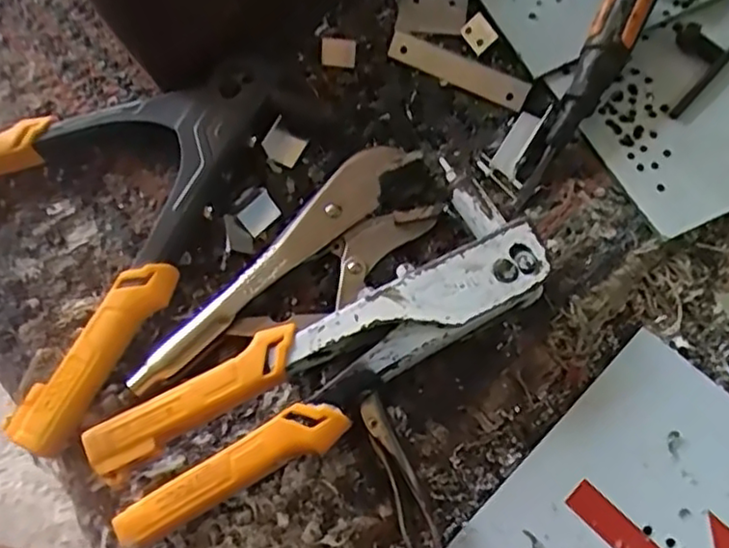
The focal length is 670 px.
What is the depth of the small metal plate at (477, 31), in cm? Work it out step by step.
Opposite edges: (468, 20), (488, 47)
Actual size ~ 2.1 cm
Size in the image = sqrt((488 - 468)**2 + (47 - 20)**2) = 34 px
Depth = focal length * actual size / size in the image = 670 * 2.1 / 34 = 41.4 cm
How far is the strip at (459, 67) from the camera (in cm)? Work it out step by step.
Opposite edges: (391, 42), (525, 98)
Actual size ~ 9.3 cm
Size in the image = sqrt((525 - 391)**2 + (98 - 42)**2) = 145 px
Depth = focal length * actual size / size in the image = 670 * 9.3 / 145 = 43.0 cm
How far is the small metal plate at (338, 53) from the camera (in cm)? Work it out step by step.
Opposite edges: (321, 52), (355, 52)
Actual size ~ 2.3 cm
Size in the image = 355 - 321 = 34 px
Depth = focal length * actual size / size in the image = 670 * 2.3 / 34 = 45.3 cm
